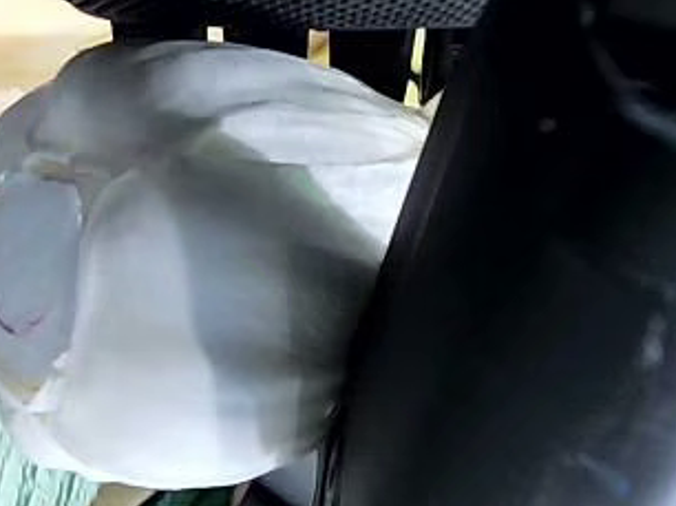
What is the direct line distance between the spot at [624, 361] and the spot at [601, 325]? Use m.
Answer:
0.004 m
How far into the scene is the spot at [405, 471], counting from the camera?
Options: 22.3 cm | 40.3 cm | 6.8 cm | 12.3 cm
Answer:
6.8 cm
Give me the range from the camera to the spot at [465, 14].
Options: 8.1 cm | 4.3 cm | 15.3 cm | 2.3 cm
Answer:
8.1 cm
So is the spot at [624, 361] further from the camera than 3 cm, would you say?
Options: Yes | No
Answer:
Yes
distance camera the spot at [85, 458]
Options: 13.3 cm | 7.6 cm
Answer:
7.6 cm
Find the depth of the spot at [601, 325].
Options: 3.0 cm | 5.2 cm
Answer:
5.2 cm
